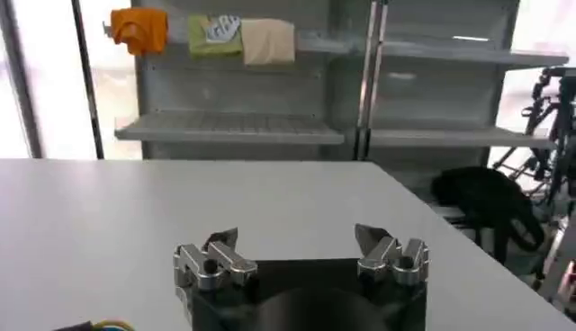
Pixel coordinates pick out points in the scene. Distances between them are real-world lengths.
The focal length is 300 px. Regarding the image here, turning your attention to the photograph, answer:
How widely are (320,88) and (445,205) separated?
85.2 cm

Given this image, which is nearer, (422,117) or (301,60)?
(301,60)

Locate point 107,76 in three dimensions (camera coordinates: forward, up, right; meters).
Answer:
(1.586, 0.511, -0.988)

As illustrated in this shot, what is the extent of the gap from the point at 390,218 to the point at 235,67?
4.024 ft

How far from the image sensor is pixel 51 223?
1.279 ft

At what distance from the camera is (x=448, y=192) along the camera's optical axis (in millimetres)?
1459

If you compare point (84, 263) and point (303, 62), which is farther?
point (303, 62)

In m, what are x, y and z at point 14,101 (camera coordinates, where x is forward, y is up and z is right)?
(1.627, 0.385, -1.525)

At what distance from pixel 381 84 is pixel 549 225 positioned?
3.375 feet

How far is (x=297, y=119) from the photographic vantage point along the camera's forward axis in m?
1.50

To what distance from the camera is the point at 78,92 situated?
1.61 m

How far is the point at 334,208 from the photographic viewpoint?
0.48m

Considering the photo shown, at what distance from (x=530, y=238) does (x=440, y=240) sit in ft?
3.89

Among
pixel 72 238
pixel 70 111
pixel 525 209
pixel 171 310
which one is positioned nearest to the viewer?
pixel 171 310

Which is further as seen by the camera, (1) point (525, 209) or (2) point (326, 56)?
(2) point (326, 56)

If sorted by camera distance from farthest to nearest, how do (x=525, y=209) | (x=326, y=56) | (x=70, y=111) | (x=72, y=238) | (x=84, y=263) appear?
(x=70, y=111) → (x=326, y=56) → (x=525, y=209) → (x=72, y=238) → (x=84, y=263)

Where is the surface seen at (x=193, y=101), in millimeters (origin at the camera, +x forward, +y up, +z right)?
(1486, 349, -487)

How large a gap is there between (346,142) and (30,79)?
1709 mm

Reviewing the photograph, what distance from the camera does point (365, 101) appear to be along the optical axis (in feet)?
3.63

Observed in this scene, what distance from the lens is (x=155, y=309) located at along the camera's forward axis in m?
0.27

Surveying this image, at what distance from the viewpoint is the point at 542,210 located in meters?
1.44

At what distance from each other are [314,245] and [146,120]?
3.879 ft

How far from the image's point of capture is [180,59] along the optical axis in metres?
1.42
